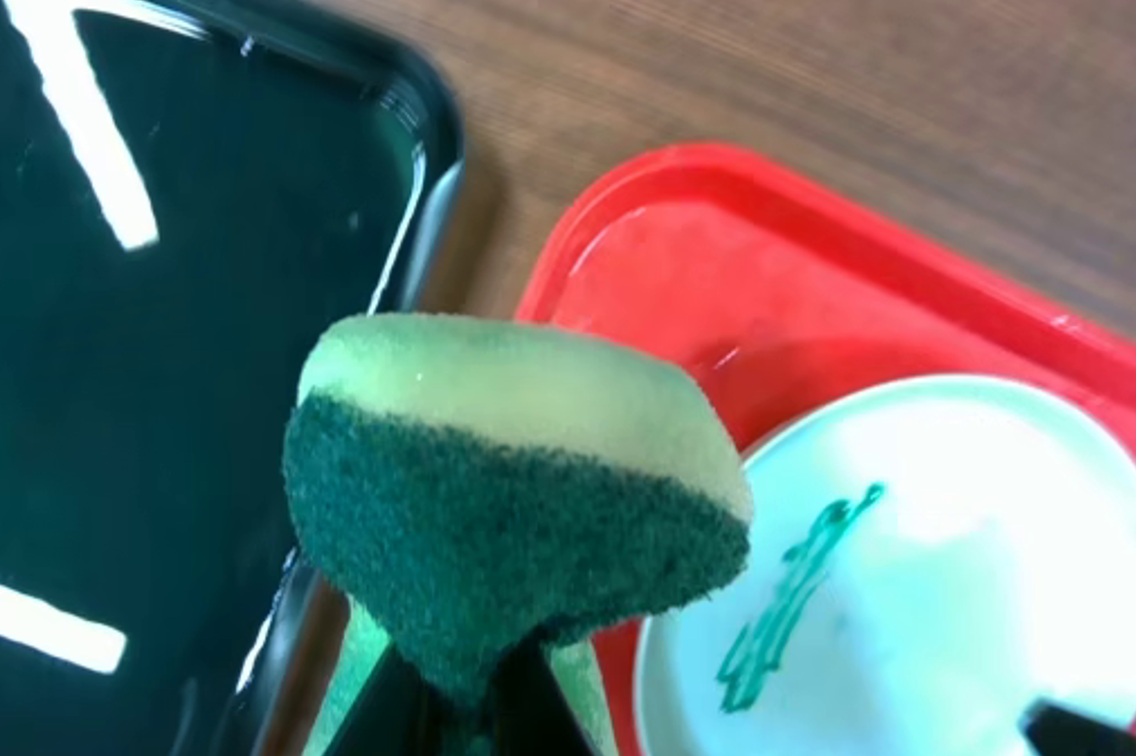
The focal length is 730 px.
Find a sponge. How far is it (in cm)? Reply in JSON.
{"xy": [518, 493], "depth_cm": 7.4}
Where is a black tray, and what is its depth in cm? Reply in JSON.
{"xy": [23, 363], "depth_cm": 20.6}
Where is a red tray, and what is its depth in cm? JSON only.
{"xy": [718, 264], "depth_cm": 22.4}
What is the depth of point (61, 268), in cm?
20.2
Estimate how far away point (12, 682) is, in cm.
22.3
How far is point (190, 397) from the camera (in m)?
0.21
